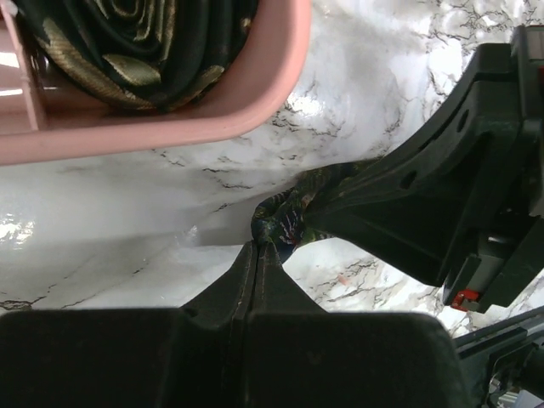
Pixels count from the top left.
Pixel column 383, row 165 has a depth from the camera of 15.8 cm.
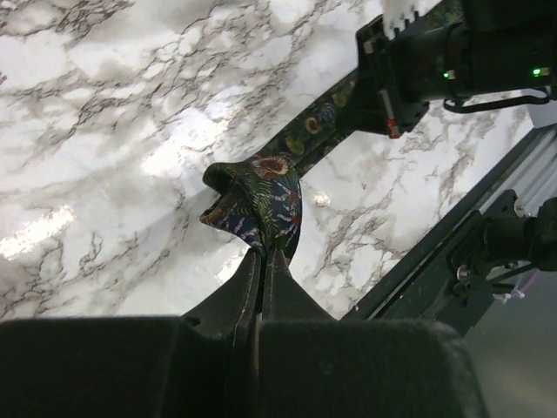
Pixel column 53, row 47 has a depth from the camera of 27.2 cm.
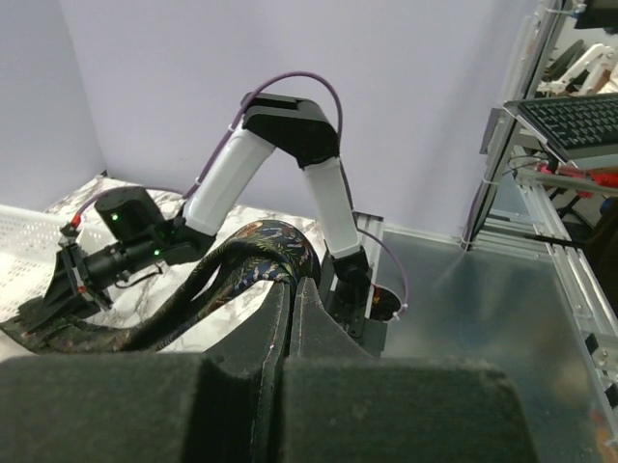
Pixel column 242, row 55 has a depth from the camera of 84.9 cm.
